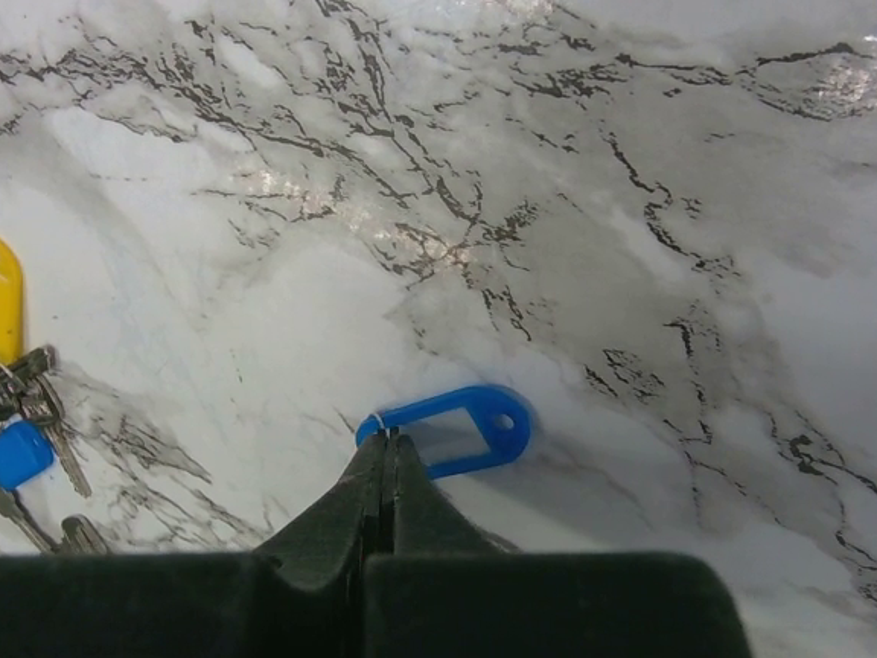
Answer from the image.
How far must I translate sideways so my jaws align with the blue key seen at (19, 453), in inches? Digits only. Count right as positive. -6.0
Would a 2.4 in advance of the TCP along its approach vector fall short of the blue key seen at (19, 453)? no
